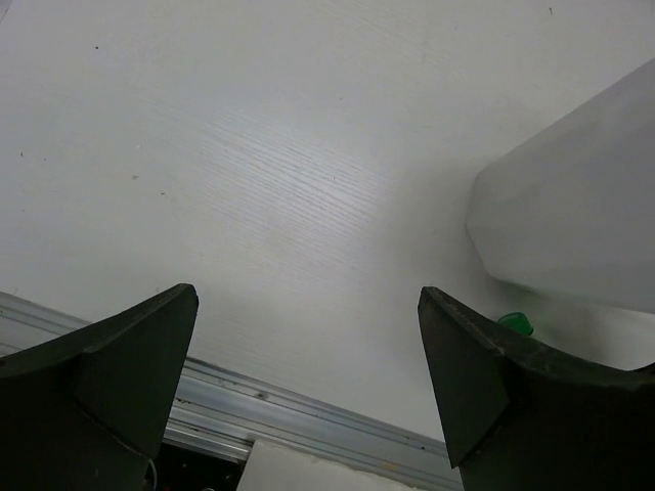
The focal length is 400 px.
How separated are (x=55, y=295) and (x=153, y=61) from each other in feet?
0.754

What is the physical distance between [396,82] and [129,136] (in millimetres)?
275

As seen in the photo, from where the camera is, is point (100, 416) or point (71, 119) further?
point (71, 119)

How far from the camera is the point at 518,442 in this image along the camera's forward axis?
0.248 ft

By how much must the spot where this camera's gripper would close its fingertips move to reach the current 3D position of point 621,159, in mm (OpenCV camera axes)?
(196, -74, 102)

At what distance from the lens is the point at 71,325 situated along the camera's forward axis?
34.7cm

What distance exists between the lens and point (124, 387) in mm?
98

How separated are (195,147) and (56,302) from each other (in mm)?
183

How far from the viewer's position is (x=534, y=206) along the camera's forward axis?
33.3 centimetres

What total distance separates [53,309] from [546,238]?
41.8 cm

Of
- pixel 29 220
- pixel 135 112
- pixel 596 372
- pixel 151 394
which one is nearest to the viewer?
pixel 596 372

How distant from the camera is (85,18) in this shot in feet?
1.196

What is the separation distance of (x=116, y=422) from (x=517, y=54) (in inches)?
21.21

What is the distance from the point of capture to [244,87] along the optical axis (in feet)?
1.290

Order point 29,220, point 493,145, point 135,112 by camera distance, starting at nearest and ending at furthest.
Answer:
1. point 29,220
2. point 135,112
3. point 493,145

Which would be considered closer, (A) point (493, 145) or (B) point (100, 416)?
(B) point (100, 416)

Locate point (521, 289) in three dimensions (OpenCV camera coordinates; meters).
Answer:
(0.226, 0.045, 0.447)

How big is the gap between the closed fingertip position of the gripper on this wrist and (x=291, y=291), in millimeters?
242

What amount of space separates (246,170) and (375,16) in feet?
0.726

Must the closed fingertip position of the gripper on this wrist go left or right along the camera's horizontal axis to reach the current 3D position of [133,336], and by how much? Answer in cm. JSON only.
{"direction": "left", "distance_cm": 4.2}

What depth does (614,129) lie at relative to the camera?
25.7cm

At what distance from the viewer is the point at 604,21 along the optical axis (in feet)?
1.634

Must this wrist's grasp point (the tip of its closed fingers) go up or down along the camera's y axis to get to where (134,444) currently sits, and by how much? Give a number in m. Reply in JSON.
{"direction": "down", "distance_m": 0.034}

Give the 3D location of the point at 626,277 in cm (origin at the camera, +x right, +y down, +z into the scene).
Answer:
(20.2, 1.9, 26.1)

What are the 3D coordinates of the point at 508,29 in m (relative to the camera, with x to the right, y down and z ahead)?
(0.221, -0.258, 0.466)

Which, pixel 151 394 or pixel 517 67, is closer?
pixel 151 394

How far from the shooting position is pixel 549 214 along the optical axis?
12.39 inches
